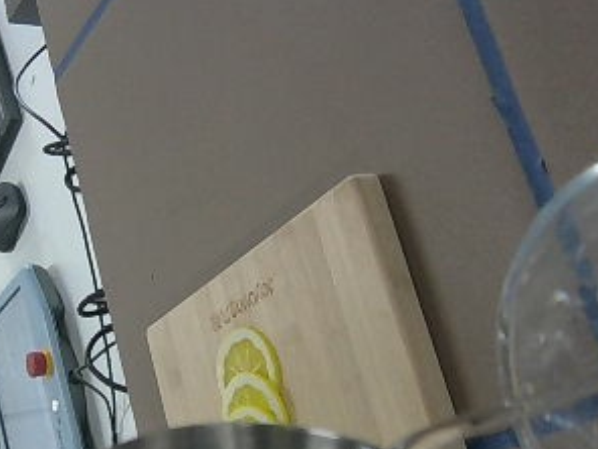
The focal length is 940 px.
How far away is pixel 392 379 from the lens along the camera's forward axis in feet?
1.470

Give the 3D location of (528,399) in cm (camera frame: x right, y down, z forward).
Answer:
(3.9, 3.0, 16.4)

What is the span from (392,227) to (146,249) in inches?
10.08

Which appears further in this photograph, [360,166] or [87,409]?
[87,409]

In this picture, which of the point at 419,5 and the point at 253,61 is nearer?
the point at 419,5

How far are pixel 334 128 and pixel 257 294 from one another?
4.02 inches

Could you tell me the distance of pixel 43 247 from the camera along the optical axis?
1.073 meters

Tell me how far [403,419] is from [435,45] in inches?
6.77

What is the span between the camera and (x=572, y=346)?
0.551 ft

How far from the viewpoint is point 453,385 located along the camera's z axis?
441 millimetres

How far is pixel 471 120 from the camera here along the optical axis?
43.1 cm

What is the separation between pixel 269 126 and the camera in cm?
54.8

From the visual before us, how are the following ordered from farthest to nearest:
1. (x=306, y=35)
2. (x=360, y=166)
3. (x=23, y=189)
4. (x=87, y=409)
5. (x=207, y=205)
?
(x=23, y=189) → (x=87, y=409) → (x=207, y=205) → (x=306, y=35) → (x=360, y=166)

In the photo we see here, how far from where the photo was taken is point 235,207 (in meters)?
0.579

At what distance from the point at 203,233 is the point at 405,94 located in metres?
0.195

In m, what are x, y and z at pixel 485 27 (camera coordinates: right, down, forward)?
(0.078, -0.083, 0.424)

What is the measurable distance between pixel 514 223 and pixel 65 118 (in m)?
0.467

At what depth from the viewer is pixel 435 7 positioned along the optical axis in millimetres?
447

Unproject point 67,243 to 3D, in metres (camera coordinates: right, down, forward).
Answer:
(-0.253, 0.020, 1.012)

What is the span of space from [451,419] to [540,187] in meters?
0.111

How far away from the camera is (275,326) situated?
519mm

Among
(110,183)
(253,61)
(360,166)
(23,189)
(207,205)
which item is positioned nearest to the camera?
(360,166)

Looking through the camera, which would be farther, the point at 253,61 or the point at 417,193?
the point at 253,61
